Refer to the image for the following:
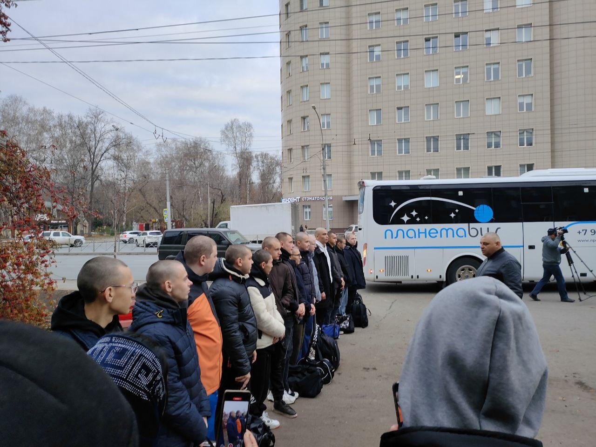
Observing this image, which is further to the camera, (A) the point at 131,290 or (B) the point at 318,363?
(B) the point at 318,363

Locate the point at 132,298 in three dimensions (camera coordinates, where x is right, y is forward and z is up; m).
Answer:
(-1.16, 2.94, -0.53)

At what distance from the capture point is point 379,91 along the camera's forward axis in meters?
41.6

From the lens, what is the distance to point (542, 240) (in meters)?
12.0

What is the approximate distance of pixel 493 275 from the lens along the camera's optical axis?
5934 mm

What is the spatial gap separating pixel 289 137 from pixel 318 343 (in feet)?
132

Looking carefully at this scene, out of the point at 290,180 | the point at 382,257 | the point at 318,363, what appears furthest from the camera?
the point at 290,180

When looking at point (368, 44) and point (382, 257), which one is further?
point (368, 44)

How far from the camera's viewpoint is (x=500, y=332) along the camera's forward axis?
1361 millimetres

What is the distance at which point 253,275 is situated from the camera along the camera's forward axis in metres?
4.81

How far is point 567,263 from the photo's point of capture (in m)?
12.8

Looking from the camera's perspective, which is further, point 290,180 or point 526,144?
point 290,180

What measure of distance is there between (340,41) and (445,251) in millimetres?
34813

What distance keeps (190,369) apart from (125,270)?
0.82 m

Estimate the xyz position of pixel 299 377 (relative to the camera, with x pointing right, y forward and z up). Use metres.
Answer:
(0.02, 5.72, -2.11)

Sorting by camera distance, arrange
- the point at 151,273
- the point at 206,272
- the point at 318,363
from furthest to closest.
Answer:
the point at 318,363
the point at 206,272
the point at 151,273

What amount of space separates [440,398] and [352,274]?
8.39 m

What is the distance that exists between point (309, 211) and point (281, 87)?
49.6ft

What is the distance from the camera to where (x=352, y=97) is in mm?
42406

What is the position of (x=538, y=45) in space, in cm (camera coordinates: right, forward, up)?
(2153, 3747, 1590)

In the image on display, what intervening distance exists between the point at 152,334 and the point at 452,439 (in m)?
2.02

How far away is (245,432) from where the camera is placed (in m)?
3.05

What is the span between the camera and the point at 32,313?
588 centimetres
